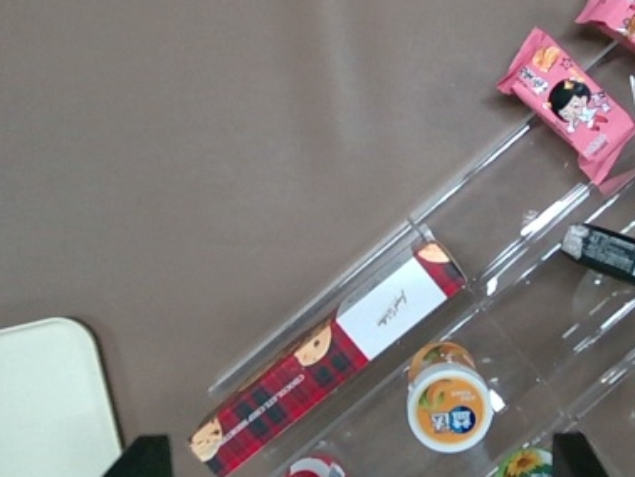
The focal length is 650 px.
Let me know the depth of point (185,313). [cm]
60.7
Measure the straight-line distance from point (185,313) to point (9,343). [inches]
6.4
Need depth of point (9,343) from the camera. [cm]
62.7
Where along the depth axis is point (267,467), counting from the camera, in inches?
23.8
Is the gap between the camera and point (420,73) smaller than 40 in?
yes
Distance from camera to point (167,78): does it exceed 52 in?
no
